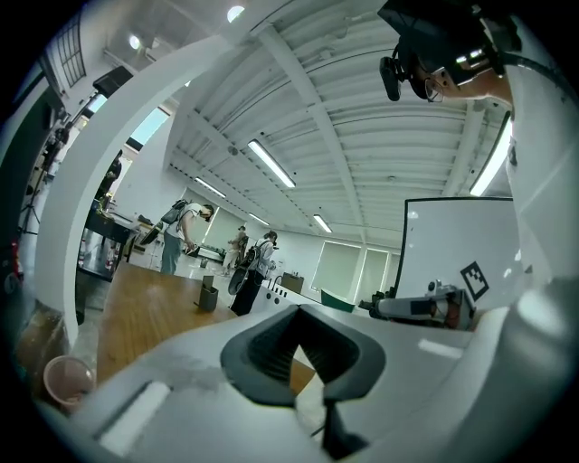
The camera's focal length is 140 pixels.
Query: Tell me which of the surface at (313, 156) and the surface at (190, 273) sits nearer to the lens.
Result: the surface at (313, 156)
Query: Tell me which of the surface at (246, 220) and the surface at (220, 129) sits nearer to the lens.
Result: the surface at (220, 129)
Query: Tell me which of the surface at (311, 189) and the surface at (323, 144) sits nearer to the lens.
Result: the surface at (323, 144)
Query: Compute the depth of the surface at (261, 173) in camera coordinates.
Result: 2.96 metres
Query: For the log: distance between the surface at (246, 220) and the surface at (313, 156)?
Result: 3.63 metres
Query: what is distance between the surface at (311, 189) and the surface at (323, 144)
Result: 1.32 metres
